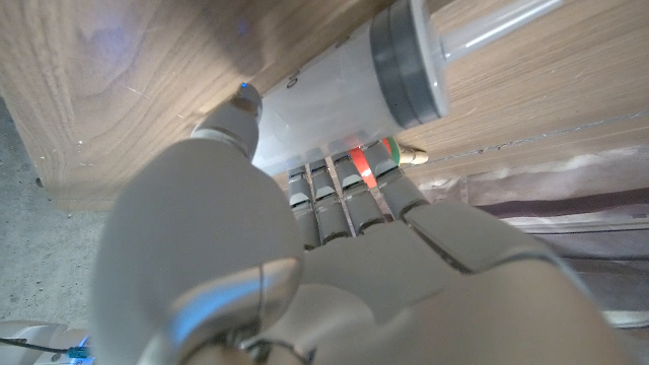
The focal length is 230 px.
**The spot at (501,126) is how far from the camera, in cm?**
It's about 26.0 cm away.

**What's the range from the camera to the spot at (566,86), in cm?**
I'd say 18.4 cm.

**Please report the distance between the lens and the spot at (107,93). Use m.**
0.144 m or so.

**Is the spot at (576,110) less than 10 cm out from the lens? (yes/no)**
no

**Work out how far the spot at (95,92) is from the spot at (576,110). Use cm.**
I get 41.4 cm.

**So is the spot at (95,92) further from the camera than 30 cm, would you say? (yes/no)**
no

